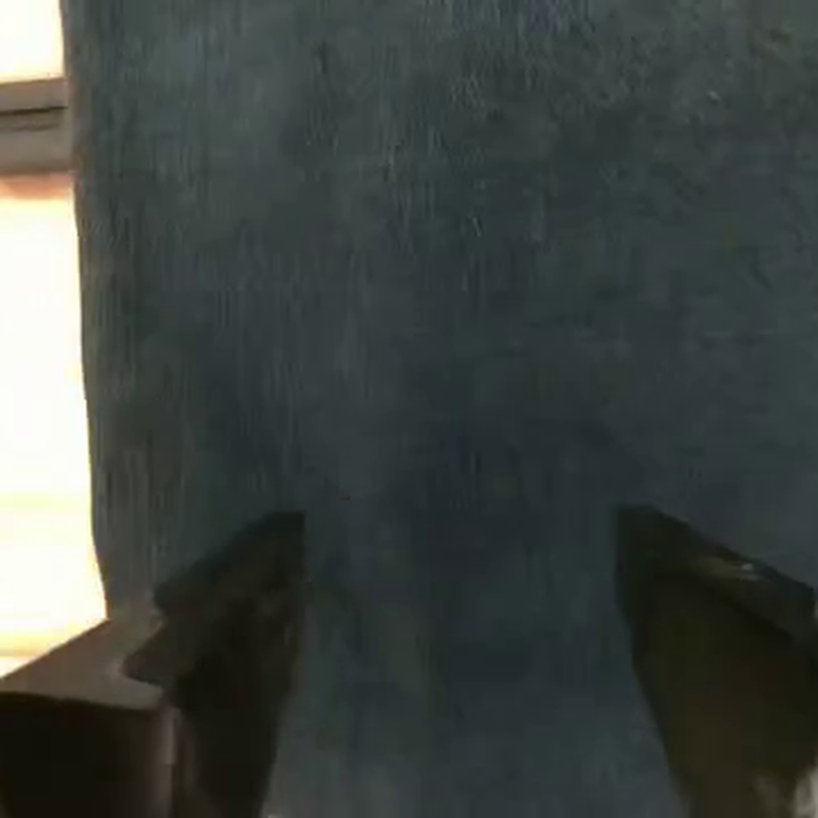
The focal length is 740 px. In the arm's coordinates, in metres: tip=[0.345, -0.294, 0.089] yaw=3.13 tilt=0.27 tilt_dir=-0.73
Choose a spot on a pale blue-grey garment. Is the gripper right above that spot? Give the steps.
Pale blue-grey garment: at (546, 260)
Going straight down, the gripper lands at: (475, 484)
Error right in the image: about 0.012 m
Error up in the image: about 0.041 m
Image right, in the arm's axes = (cos(yaw), sin(yaw)) = (cos(3.13), sin(3.13)) = (-1.000, 0.012)
Image up, in the arm's axes = (-sin(yaw), cos(yaw)) = (-0.012, -1.000)
Move = error right * image right + error up * image up = 0.012 * (-1.000, 0.012) + 0.041 * (-0.012, -1.000) = (-0.012, -0.041) m
Target = tip + move = (0.345, -0.294) + (-0.012, -0.041) = (0.333, -0.335) m
Length of the move = sqrt((-0.012)^2 + (-0.041)^2) = 0.043 m
Lined up (within 0.02 m)? 0.043 >= 0.02, so no
